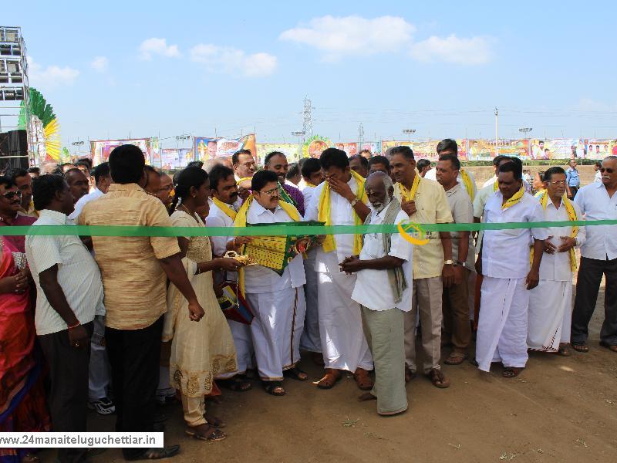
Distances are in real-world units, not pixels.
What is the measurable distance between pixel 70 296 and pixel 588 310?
196 inches

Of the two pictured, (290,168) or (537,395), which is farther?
(290,168)

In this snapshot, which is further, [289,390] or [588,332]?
[588,332]

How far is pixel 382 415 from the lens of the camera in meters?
3.85

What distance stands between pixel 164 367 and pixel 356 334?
164 centimetres

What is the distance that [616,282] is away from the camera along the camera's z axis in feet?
17.2

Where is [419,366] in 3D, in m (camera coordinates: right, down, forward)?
(1.06, 1.29, 4.82)

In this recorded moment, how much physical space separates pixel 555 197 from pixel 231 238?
10.8 feet

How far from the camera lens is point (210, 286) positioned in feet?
12.2

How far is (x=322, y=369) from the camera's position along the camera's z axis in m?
4.84

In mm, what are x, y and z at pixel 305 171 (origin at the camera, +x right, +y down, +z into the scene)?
(-28, -651, 5510)

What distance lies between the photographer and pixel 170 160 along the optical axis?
169 ft

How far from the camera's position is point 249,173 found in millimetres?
5656

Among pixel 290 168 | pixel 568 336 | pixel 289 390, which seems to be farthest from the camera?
pixel 290 168

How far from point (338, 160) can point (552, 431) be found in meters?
2.63

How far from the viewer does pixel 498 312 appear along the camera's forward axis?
4.67 m

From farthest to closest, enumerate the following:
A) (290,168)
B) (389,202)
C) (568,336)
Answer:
(290,168) → (568,336) → (389,202)

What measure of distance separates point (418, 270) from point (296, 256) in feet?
3.52

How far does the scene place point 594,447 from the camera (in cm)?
342

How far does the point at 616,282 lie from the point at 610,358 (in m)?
0.80

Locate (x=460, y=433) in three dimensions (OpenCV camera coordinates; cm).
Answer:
(108, 144, 359)

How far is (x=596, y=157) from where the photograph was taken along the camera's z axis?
50660mm
